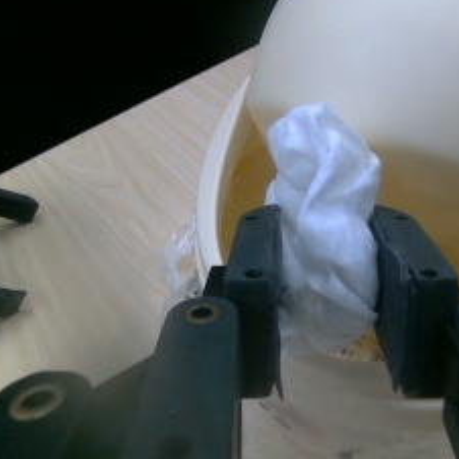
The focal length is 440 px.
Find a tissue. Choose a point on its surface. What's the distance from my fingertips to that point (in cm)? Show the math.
Where the fingertips would meet: pixel (320, 240), depth ≈ 11.2 cm
Tissue: pixel (323, 187), depth ≈ 9.0 cm
Forward = object depth - fingertip depth = 9.0 - 11.2 = -2.2 cm
Right of the fingertips ≈ -0.1 cm
Down from the fingertips ≈ -1.2 cm
Total distance = √(forward² + right² + down²) = √((-2.2)² + (-0.1)² + (-1.2)²) = 2.5 cm
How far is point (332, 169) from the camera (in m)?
0.090
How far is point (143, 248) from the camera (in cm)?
34.3
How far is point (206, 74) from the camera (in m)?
0.522
